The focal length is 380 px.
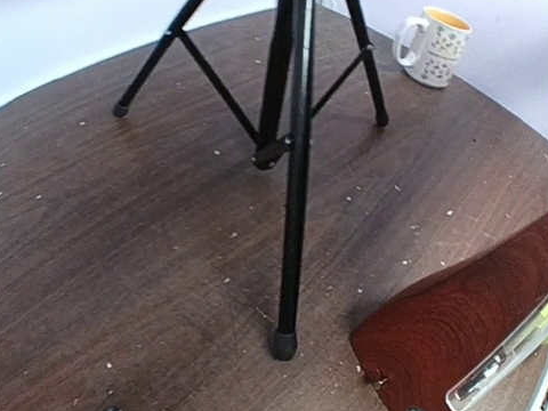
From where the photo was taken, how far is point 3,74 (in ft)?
1.43

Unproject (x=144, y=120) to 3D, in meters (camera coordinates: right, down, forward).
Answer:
(-0.157, -0.105, 0.444)

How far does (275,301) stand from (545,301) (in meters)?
0.21

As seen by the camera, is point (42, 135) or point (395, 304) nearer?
point (395, 304)

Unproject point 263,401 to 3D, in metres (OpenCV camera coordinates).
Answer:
(-0.007, 0.143, 0.257)

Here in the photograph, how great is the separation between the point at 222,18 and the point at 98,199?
0.48m

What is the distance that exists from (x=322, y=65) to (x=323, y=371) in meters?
0.47

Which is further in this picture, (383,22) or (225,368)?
(383,22)

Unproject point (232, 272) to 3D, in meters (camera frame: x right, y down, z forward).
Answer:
(-0.036, 0.057, 0.326)

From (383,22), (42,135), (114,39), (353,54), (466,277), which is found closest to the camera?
(466,277)

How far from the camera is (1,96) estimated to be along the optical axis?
17.74 inches

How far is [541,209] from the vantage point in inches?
17.72

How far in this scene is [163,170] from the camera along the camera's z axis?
394 mm

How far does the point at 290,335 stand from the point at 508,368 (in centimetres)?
15.3

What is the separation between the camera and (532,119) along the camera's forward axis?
0.65 meters

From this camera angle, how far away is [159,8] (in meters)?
0.58

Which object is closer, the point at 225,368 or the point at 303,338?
the point at 225,368

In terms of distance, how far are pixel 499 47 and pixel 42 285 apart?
2.710 ft

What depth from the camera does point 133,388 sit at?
9.75 inches

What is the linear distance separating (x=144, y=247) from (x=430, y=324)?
0.24 m

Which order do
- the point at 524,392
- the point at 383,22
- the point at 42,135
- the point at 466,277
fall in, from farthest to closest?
1. the point at 383,22
2. the point at 42,135
3. the point at 524,392
4. the point at 466,277

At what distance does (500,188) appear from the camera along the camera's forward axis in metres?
0.46

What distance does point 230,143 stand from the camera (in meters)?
0.43
